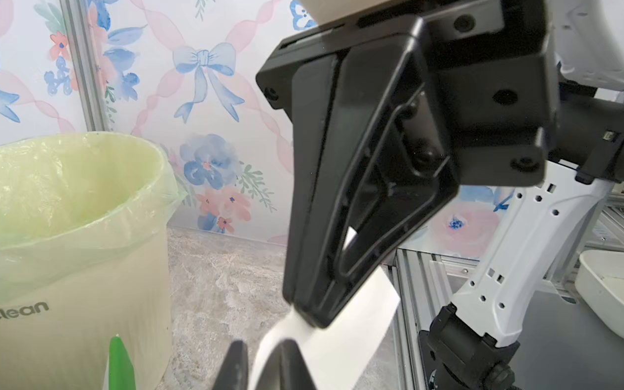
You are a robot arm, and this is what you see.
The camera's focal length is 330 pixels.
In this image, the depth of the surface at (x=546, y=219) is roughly 38.6 centimetres.
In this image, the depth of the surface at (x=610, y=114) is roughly 33.9 centimetres.
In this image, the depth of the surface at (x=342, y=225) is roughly 10.2 centimetres.
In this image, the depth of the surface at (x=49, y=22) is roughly 57.7 centimetres.
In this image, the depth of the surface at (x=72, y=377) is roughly 34.9 centimetres.
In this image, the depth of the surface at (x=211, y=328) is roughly 56.6 centimetres.
